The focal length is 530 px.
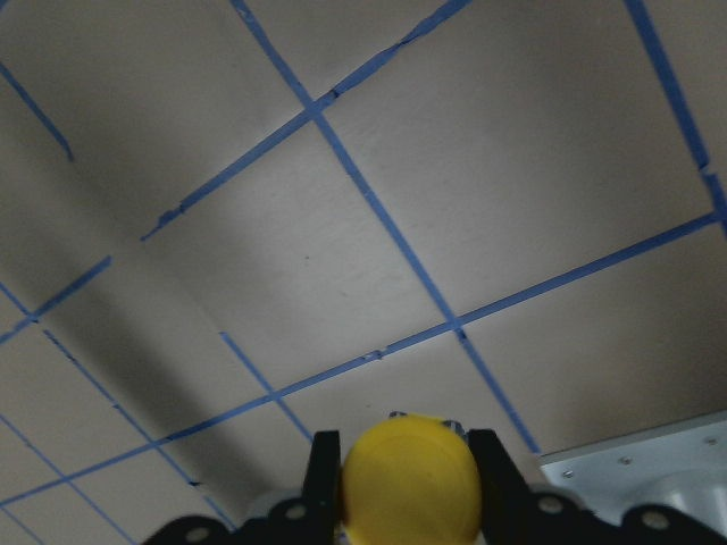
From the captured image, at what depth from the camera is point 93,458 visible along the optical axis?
804mm

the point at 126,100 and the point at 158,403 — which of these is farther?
the point at 158,403

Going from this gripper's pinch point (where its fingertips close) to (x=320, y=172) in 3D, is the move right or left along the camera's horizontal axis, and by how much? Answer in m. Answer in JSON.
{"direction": "left", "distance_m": 0.055}

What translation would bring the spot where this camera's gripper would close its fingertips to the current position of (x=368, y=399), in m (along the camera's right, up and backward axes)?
(-0.012, -0.088, -0.439)

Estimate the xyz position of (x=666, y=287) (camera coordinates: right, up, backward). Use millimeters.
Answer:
(253, -16, -448)

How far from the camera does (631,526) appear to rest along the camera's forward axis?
0.10 metres

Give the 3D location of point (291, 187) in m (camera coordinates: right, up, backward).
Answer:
(-0.073, 0.076, -0.490)

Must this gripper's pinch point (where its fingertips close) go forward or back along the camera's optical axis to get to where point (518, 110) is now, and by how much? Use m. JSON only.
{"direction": "forward", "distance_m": 0.248}

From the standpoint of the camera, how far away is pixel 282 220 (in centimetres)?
51.0

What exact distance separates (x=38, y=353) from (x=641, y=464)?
2.475ft

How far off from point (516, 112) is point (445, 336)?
0.747ft

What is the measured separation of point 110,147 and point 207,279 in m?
0.16

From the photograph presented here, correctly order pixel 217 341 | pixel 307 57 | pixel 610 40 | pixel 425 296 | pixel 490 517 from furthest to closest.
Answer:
pixel 217 341 > pixel 425 296 > pixel 307 57 > pixel 610 40 > pixel 490 517

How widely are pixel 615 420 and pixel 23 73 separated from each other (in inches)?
26.50

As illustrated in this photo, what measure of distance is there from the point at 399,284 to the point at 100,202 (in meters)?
0.33

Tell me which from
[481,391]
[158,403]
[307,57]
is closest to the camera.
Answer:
[307,57]

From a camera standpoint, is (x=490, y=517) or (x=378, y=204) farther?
(x=378, y=204)

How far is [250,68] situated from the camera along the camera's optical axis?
443 mm

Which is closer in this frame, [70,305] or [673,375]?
[673,375]

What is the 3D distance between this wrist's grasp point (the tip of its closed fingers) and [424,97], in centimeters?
32.8

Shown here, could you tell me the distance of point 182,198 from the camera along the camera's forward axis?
0.53 m

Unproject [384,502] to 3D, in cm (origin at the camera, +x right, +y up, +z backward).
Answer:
(0.4, -6.0, -13.4)

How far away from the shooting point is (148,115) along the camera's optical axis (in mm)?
489

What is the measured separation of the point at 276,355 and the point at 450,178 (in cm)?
29.2

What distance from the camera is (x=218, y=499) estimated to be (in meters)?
0.78

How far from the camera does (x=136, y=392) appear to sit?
697 mm

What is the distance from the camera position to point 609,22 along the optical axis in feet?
1.19
